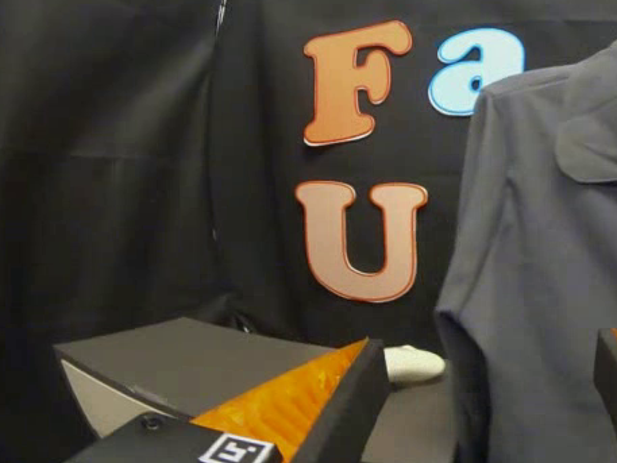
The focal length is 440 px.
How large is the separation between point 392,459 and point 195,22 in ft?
4.78

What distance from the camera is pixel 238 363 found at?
66.8 centimetres

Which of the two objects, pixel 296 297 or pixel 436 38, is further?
pixel 296 297

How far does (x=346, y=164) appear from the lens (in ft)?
3.88

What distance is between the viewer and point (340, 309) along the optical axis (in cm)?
123.6

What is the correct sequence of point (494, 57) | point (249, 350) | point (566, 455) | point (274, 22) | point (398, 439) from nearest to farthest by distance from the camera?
1. point (566, 455)
2. point (398, 439)
3. point (249, 350)
4. point (494, 57)
5. point (274, 22)

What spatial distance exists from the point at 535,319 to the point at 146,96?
117.3cm

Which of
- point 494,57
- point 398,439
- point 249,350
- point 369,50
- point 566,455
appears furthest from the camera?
point 369,50

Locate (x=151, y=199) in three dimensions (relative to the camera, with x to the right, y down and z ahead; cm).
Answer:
(-44.3, -8.0, 117.7)

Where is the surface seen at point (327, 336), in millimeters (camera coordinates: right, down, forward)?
(36, 349, 1272)

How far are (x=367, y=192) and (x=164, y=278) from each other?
63.7 cm

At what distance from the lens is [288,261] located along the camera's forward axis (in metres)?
1.32

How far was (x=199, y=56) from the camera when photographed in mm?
1337

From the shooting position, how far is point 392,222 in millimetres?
1115

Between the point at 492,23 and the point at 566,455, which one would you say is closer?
the point at 566,455

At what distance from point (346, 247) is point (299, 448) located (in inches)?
43.26

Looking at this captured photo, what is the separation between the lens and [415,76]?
3.591 feet

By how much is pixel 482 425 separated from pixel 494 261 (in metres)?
0.20

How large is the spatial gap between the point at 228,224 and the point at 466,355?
1098 mm

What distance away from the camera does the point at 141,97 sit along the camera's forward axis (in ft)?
3.72

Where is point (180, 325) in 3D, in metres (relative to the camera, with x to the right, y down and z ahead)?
(-0.272, 0.217, 0.852)

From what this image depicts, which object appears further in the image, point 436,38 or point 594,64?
point 436,38

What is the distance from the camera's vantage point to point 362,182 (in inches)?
45.72
